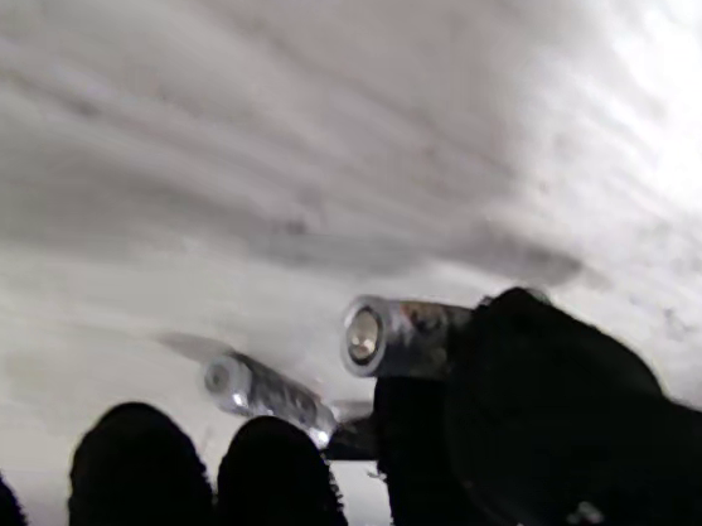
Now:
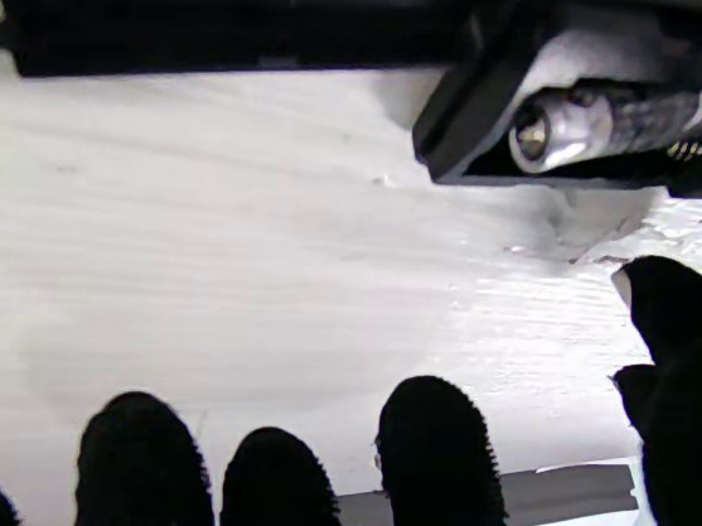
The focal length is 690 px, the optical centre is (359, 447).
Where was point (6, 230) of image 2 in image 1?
hidden
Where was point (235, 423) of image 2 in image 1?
hidden
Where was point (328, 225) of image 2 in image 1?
hidden
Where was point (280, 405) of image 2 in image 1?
hidden
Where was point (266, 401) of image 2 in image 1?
hidden
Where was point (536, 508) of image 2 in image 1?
out of view
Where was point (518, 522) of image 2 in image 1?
out of view
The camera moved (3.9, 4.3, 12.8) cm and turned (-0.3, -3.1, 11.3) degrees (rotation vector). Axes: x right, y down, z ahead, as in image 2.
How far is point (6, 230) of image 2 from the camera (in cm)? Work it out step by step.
Same point in image 1: hidden, so can't triangulate
Depth ≈ 11.3 cm
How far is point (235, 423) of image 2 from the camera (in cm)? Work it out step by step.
Same point in image 1: hidden, so can't triangulate
Depth ≈ 26.1 cm
